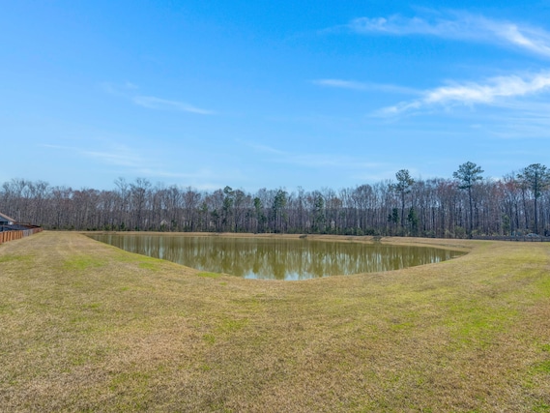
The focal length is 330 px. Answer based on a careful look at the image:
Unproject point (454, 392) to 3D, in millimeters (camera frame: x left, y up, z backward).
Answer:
(-2110, -2180, -3819)

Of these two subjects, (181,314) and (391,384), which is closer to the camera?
(391,384)

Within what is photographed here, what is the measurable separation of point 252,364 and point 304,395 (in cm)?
104

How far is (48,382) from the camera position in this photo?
4006mm

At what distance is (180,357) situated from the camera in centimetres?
483

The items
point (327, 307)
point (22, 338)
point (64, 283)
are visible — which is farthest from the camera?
point (64, 283)

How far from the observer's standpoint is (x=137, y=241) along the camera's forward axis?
44868mm

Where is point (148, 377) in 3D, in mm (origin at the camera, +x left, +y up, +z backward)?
(1623, -2197, -4194)

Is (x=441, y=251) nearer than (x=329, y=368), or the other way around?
(x=329, y=368)

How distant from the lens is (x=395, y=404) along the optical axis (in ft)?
11.7

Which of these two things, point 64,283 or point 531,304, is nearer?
point 531,304

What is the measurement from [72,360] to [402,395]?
14.6ft

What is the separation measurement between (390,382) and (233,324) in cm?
323

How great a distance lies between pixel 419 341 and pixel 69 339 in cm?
579

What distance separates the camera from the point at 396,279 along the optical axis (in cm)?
1147

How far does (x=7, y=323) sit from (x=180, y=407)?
15.7 ft

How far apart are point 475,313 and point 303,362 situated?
4.67 metres

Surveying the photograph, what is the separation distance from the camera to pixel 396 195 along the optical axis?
74184 mm

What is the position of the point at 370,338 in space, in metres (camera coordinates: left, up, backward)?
(-1.64, -2.25, -5.57)

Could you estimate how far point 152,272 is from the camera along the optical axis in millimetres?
12740

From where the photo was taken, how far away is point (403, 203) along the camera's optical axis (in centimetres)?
6850

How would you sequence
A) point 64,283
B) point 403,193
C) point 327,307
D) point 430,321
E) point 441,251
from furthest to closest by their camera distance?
point 403,193
point 441,251
point 64,283
point 327,307
point 430,321

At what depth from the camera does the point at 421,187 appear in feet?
246
